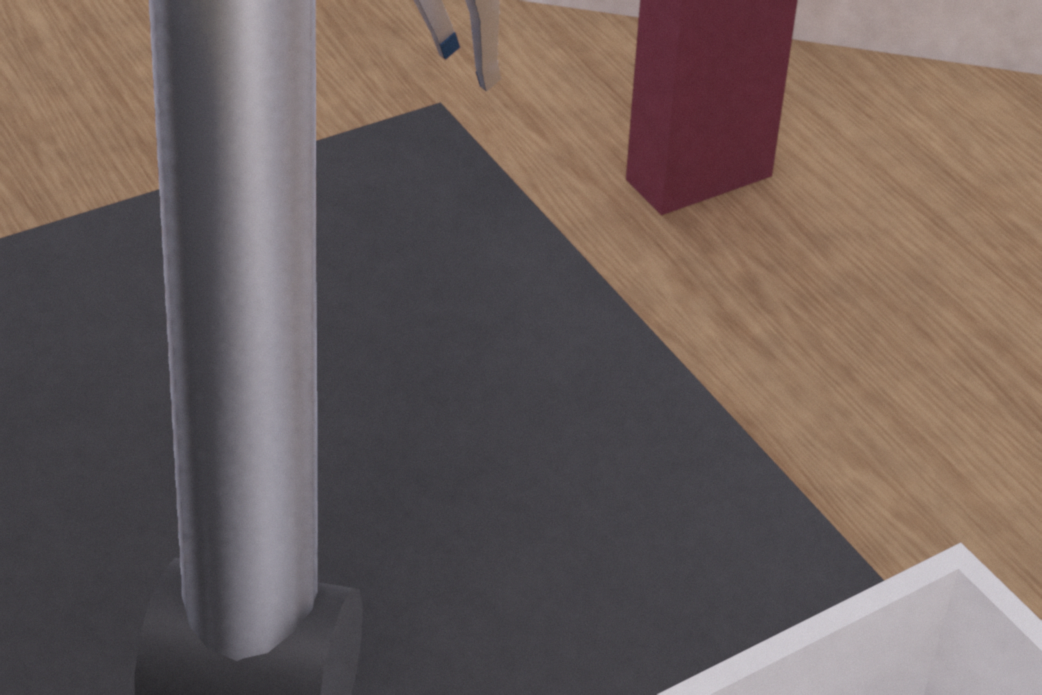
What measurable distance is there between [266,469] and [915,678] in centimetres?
34.1

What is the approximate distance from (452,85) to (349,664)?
7.162ft

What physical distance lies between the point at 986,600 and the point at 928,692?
0.089 meters

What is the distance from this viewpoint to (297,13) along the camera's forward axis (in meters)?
0.691

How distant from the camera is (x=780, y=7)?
8.642 ft

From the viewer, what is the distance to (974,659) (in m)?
0.887

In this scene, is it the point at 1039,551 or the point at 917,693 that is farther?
the point at 1039,551

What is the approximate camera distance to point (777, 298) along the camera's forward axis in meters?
2.651

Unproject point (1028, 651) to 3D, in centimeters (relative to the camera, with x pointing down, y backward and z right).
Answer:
(13.5, -84.8, 22.6)

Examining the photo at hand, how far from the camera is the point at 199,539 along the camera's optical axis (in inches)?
32.18

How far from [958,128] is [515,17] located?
74.6cm

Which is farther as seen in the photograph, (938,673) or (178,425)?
(938,673)

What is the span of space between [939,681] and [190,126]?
459 millimetres

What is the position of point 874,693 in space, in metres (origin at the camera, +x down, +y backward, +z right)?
(0.165, -0.905, 0.168)

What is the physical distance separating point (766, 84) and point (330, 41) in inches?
30.31

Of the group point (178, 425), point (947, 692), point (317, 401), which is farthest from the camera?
point (317, 401)

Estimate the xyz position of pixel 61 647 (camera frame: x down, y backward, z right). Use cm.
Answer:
(17.4, -110.2, -26.6)

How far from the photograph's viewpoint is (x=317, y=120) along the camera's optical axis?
9.613 ft

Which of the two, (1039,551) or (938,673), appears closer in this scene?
(938,673)

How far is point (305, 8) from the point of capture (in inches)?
27.36

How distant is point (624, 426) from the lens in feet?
4.096

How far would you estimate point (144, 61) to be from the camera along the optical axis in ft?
9.961

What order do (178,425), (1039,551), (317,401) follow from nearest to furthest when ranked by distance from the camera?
(178,425) < (317,401) < (1039,551)
